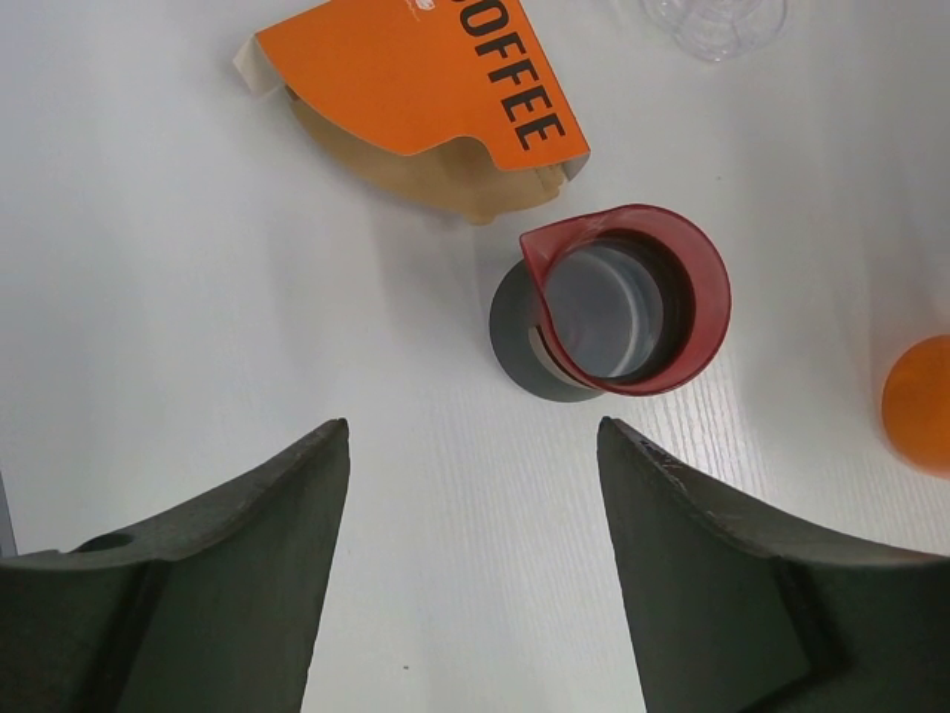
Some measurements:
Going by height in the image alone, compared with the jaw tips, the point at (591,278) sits higher.
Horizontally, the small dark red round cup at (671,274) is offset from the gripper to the right.
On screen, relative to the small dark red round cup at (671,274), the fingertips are lower.
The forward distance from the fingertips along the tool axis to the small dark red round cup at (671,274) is 102 millimeters.
